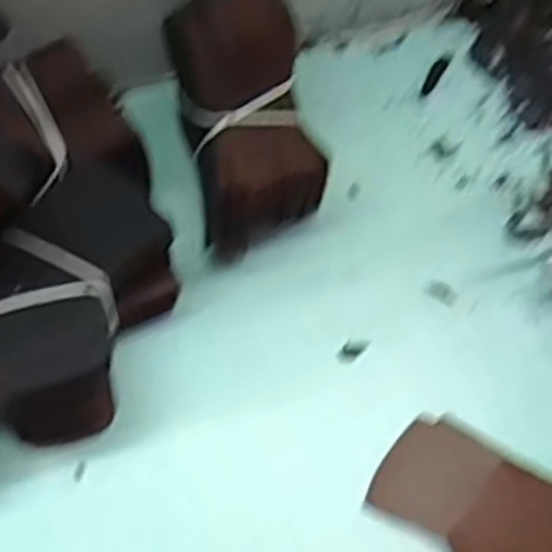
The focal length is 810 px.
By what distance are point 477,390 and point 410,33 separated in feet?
0.930

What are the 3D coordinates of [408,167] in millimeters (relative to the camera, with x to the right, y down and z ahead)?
(95, -78, 586)

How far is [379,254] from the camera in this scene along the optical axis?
1.816 feet

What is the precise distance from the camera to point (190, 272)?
20.99 inches

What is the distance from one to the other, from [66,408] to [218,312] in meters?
0.115

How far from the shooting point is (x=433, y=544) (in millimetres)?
472

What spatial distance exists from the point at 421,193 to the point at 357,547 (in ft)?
0.806

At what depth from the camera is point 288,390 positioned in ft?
1.686

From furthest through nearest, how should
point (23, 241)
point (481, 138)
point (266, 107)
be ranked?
1. point (481, 138)
2. point (266, 107)
3. point (23, 241)

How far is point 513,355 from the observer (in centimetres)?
53.0

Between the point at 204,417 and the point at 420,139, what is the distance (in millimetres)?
256

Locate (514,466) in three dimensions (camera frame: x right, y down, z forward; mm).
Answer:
(144, 115, 495)

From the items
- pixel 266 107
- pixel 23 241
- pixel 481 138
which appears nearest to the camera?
pixel 23 241

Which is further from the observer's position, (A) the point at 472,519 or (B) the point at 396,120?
(B) the point at 396,120

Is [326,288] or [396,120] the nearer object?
[326,288]

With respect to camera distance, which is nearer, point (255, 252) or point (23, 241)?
point (23, 241)

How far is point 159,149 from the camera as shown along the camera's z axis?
1.854ft

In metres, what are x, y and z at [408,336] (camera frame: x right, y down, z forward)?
(0.086, 0.039, 0.529)

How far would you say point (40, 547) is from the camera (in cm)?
47.8

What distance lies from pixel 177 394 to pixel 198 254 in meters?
0.094

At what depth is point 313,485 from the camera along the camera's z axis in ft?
1.625

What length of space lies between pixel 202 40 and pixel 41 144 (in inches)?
4.71

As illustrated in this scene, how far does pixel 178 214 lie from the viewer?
0.543 metres
